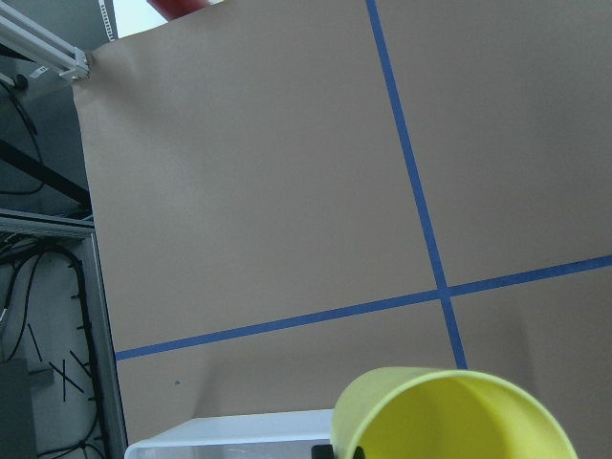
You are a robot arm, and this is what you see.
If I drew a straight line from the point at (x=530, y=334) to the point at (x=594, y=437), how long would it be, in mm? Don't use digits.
One hundred six millimetres
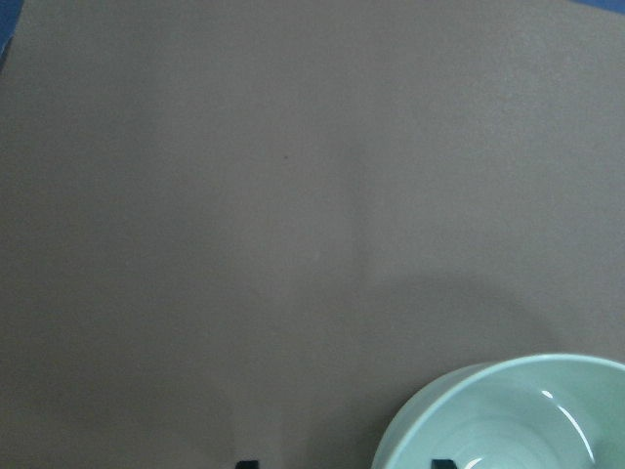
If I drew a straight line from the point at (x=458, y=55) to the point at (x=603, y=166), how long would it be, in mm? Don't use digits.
Seventy-six millimetres
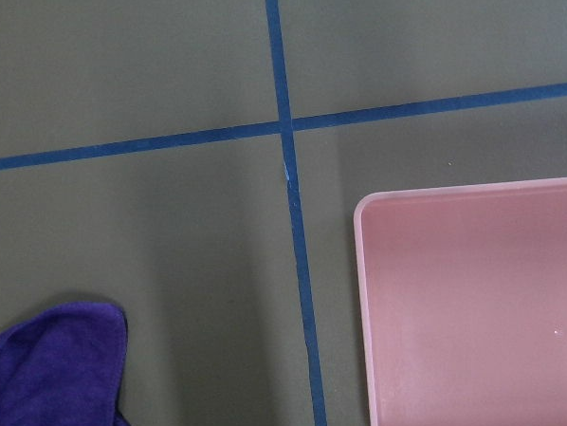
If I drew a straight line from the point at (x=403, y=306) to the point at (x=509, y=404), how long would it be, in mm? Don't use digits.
One hundred sixteen millimetres
